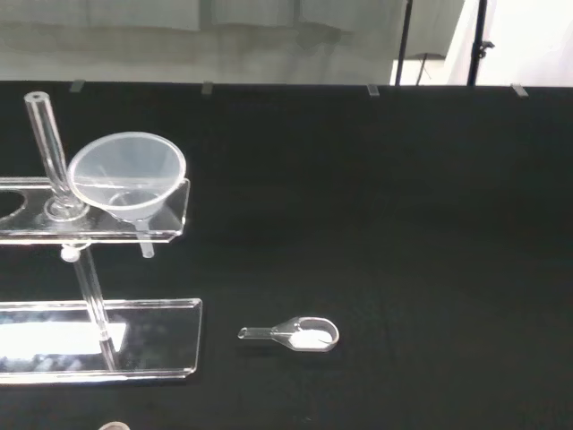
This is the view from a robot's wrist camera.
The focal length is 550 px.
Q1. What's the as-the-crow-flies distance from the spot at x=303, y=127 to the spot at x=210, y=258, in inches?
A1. Just about 13.3 in.

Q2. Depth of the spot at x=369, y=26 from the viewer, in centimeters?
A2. That's 119.9 cm.

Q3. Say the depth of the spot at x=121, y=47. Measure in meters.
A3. It's 1.165 m away.

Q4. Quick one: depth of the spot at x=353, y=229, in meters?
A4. 0.730 m.

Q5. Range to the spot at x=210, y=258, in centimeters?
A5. Close to 67.8 cm.

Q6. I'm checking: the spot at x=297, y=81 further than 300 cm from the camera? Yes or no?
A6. no

